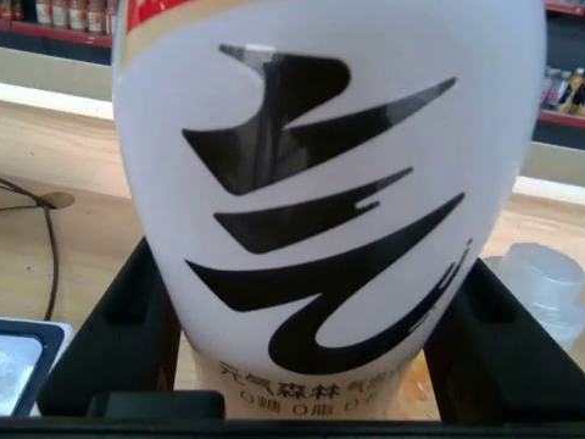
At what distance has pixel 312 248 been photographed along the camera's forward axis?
0.06m

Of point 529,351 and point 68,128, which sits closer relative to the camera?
point 529,351

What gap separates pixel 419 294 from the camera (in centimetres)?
7.3

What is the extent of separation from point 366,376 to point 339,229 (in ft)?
0.12

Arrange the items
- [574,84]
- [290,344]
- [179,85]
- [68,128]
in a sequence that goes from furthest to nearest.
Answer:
[574,84]
[68,128]
[290,344]
[179,85]

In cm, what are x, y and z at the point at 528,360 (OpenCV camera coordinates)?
(4.3, 2.6, 7.5)

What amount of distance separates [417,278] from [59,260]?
47.2cm

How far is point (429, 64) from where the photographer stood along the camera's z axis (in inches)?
2.04

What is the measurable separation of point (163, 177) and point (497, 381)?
0.07 metres

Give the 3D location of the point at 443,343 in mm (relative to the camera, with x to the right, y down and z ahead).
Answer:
(34, 28, 93)

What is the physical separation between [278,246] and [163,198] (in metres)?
0.02

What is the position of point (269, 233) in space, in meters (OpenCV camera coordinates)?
(-0.004, 0.002, 0.061)

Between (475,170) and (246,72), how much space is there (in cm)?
3.7

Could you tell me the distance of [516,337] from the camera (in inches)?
3.18

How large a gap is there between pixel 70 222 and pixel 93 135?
12.1 cm

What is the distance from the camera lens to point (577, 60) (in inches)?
63.88

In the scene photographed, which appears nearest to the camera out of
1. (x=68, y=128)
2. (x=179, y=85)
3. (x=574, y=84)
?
(x=179, y=85)

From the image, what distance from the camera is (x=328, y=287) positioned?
6.6 cm

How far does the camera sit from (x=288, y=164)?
56 mm

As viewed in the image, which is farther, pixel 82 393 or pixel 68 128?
pixel 68 128

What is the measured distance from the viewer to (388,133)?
2.16 inches

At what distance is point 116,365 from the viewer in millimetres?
69

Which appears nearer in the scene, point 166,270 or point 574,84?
point 166,270
